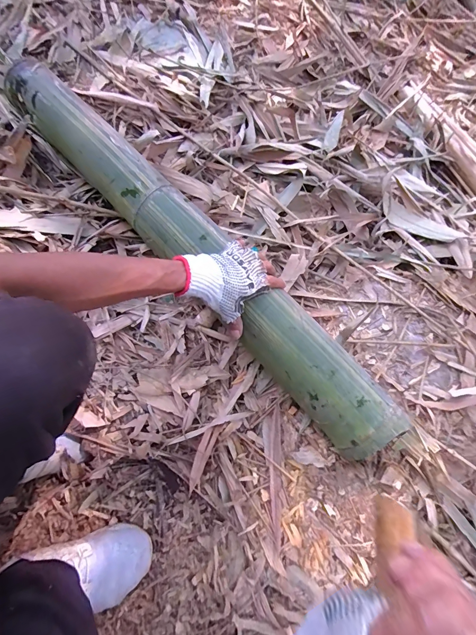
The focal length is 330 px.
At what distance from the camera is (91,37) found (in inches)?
31.51

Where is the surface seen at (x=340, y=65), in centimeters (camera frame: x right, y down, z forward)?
(29.9, -73.8, 93.2)

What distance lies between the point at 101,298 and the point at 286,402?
0.371 metres

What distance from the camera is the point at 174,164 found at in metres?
0.725

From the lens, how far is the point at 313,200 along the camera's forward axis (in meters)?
0.719

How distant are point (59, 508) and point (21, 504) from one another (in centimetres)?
6.0

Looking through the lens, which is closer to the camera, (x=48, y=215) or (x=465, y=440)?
(x=465, y=440)

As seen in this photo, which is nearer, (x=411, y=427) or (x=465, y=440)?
(x=411, y=427)

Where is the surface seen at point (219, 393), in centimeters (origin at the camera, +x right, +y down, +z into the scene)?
(-3.4, 13.6, 61.9)

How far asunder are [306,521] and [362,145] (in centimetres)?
82.5

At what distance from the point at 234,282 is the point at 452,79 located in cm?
111.6

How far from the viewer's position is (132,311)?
2.091ft

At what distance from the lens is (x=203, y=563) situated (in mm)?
543

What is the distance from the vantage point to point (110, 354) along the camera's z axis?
61.7 centimetres

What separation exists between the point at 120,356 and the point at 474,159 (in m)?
0.922

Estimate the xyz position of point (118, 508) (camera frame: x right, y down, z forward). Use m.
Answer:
(-0.193, 0.306, 0.561)

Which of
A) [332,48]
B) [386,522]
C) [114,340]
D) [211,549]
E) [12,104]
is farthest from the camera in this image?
[332,48]

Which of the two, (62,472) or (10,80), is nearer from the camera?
(62,472)

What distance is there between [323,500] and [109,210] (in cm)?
66.7

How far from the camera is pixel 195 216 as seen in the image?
565 mm

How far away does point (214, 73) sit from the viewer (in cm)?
81.0

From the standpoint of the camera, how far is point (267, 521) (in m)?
0.563

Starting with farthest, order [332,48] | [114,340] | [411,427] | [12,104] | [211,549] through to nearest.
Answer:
[332,48] → [12,104] → [114,340] → [211,549] → [411,427]
